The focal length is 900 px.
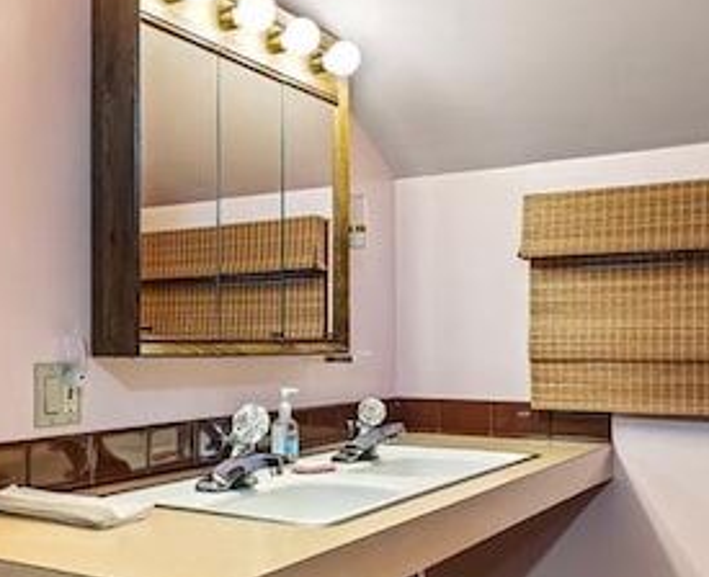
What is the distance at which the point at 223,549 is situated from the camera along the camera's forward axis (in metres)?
1.21

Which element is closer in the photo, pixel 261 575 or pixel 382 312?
pixel 261 575

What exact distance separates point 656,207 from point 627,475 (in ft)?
2.31

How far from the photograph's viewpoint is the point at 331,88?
2.32 m

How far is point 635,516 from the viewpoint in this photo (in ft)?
7.85

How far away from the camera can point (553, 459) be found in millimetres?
2114

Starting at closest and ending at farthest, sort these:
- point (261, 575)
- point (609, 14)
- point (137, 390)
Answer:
point (261, 575), point (137, 390), point (609, 14)

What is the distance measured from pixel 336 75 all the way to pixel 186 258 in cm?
75

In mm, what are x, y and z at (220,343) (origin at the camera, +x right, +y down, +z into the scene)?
(-289, 121, 1898)

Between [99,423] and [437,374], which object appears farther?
[437,374]

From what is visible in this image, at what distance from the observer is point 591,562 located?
2.44m

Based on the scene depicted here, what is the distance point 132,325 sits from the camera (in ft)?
5.35

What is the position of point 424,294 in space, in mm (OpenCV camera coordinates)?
(202, 25, 2694)

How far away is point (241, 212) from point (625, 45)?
98 centimetres

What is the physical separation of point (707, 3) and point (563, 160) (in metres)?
0.58

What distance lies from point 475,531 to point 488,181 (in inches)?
48.1

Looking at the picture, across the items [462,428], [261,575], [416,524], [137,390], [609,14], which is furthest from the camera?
[462,428]

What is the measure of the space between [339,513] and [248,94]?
3.34 feet

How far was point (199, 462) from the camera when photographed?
1.92m

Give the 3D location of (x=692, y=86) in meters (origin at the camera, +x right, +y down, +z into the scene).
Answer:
(0.79, -0.47, 2.21)

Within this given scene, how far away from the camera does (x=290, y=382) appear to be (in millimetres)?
2266

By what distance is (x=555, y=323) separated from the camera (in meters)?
2.46
